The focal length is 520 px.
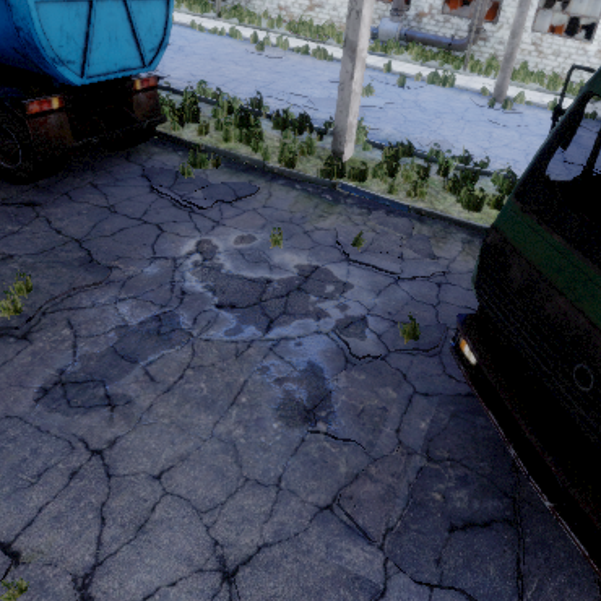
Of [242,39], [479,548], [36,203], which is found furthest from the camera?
[242,39]

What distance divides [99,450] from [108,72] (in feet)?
20.0

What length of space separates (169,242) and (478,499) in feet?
17.5

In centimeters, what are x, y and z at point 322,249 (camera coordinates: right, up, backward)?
(37, 80, -793)

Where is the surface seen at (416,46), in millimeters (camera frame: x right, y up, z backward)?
(5827, 12668, -24536)

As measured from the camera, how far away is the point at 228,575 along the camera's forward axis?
157 inches

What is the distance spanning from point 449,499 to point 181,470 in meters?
2.31

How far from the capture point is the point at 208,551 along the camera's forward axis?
13.6 feet

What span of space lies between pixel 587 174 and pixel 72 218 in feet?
23.0

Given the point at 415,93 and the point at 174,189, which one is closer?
the point at 174,189

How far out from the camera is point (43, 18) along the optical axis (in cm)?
707

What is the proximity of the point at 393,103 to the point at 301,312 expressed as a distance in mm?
11429

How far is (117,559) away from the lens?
13.3 ft

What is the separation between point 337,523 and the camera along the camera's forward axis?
4340mm

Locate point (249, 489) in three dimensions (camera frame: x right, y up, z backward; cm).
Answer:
(-39, -157, -456)

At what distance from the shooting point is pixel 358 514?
14.2 feet

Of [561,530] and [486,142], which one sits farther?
[486,142]

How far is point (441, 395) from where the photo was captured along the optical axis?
5.56m

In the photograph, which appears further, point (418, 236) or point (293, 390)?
point (418, 236)

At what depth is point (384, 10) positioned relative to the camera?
25.6 m

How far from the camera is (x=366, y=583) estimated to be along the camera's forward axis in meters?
3.96

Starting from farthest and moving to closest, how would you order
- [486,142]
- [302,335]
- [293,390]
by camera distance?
[486,142], [302,335], [293,390]

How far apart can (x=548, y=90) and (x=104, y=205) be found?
62.0ft
